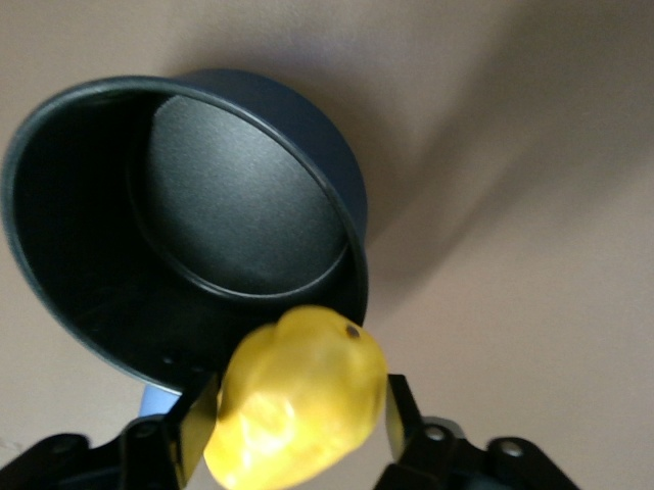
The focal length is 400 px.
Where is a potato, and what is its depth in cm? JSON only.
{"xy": [296, 398], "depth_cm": 13.5}
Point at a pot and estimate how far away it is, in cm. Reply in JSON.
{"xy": [255, 194], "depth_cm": 24.2}
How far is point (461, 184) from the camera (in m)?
0.224
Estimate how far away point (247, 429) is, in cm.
13.9
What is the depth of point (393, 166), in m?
0.225
